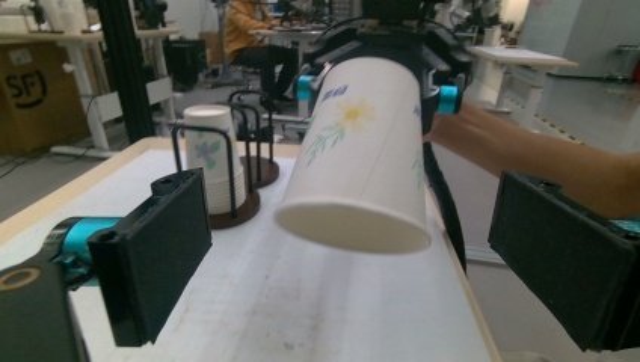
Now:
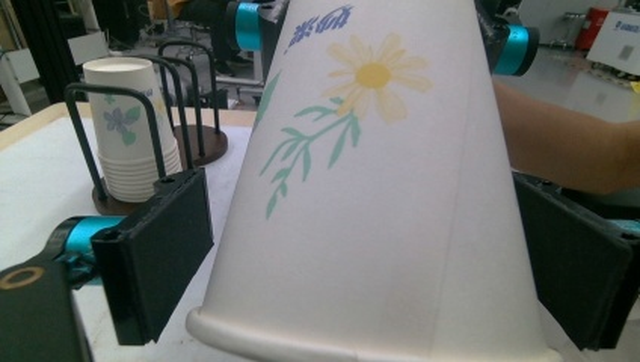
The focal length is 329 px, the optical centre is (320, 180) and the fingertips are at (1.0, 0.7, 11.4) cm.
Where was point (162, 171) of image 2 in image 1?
[232, 189]
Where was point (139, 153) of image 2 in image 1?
[217, 175]
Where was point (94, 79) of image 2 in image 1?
[191, 121]
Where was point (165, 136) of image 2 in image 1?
[235, 163]
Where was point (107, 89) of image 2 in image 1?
[200, 128]
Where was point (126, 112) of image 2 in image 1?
[210, 145]
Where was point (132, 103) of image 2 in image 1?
[215, 138]
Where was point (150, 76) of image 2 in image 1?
[228, 118]
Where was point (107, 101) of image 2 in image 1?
[198, 137]
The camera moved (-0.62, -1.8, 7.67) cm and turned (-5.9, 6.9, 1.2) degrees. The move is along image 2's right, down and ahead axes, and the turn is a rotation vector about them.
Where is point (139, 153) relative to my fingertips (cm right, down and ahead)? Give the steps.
In image 1: (217, 175)
Lens distortion: small
Corrected for the turn = (217, 175) rotated by (5.9, -6.9, -1.2) degrees = (170, 143)
Disparity in x = 170 - 139 = 31 px
Pixels from centre = 170 - 320 = -150 px
Depth = (focal length * move right - pixels from centre * move ahead) / disparity = (329 * (-0.62) - (-150) * 7.67) / 31 = (-203.98 - (-1150.5)) / 31 = 946.52 / 31 = 30.5 cm
Right of the camera ≈ -16.9 cm
Down from the camera ≈ -2.6 cm
Offset = (right, down, depth) - fingertips = (-16.9, -2.6, 30.5) - (1.0, 0.7, 11.4) = (-17.9, -3.3, 19.1) cm
Would closing now pinch that exact spot? no
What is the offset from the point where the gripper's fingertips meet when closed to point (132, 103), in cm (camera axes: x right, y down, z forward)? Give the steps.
In image 1: (215, 138)
Lens distortion: small
Corrected for the turn = (215, 138) rotated by (5.9, -6.9, -1.2) degrees = (166, 103)
Disparity in x = 166 - 132 = 34 px
Pixels from centre = 166 - 320 = -154 px
Depth = (focal length * move right - pixels from centre * move ahead) / disparity = (329 * (-0.62) - (-154) * 7.67) / 34 = (-203.98 - (-1181.18)) / 34 = 977.2 / 34 = 28.7 cm
Right of the camera ≈ -16.6 cm
Down from the camera ≈ -6.9 cm
Offset = (right, down, depth) - fingertips = (-16.6, -6.9, 28.7) - (1.0, 0.7, 11.4) = (-17.6, -7.6, 17.3) cm
Would closing now pinch that exact spot? no
